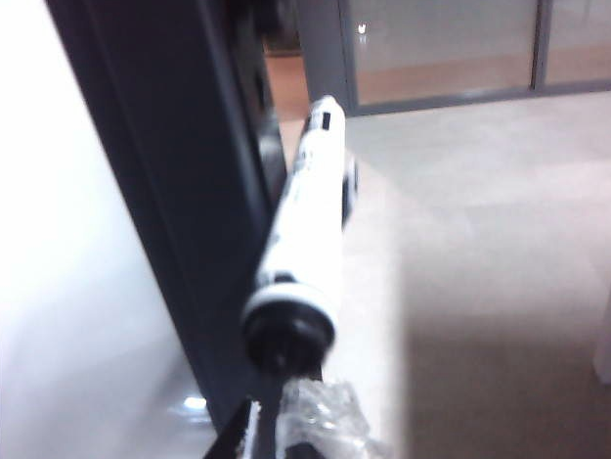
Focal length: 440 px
<question>does the surface at (350,255) sit further than 0.9 meters away from the lens
Return a boolean.</question>
<answer>True</answer>
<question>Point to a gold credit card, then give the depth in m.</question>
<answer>No gold credit card in this image.</answer>
<question>Estimate the distance between the camera and the surface at (218,332). Use m.</question>
<answer>0.113</answer>
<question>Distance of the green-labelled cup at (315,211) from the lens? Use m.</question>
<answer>Not in this picture.</answer>
<question>What's the depth of the marker pen at (313,213) in this frame? Use m.</question>
<answer>0.090</answer>
